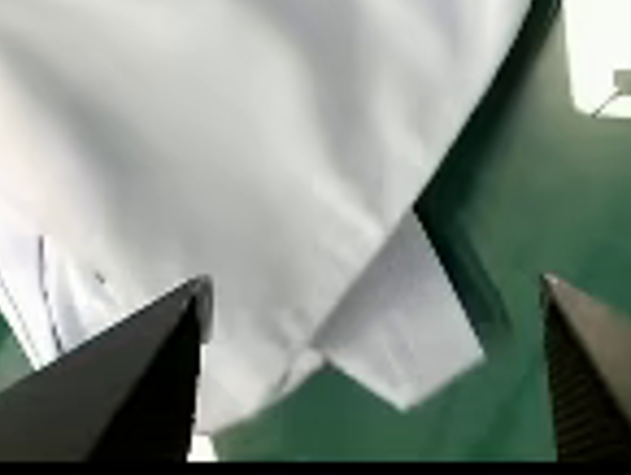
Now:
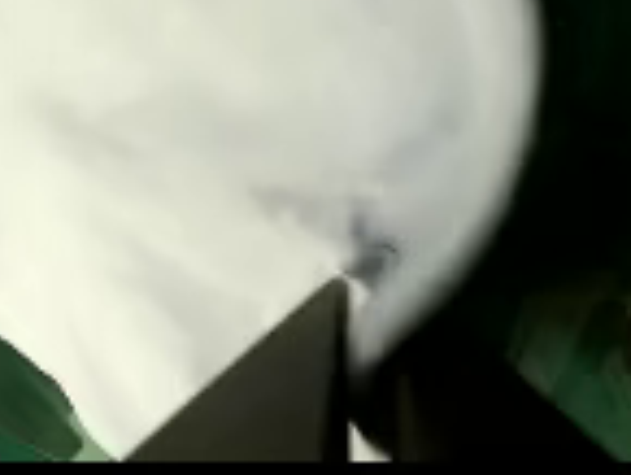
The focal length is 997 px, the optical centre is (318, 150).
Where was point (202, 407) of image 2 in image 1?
on the gripper
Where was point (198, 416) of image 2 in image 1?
on the gripper
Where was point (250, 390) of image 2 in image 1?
on the gripper
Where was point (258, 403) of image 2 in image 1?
on the gripper
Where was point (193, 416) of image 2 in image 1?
on the gripper
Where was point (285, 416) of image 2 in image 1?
on the gripper
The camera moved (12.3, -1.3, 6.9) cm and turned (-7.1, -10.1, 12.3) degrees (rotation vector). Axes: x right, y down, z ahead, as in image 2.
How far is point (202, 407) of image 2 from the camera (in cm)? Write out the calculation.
In image 1: it moves with the camera, so can't triangulate
Estimated depth ≈ 14.0 cm
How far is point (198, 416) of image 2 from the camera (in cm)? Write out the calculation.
In image 1: it moves with the camera, so can't triangulate
Estimated depth ≈ 13.7 cm
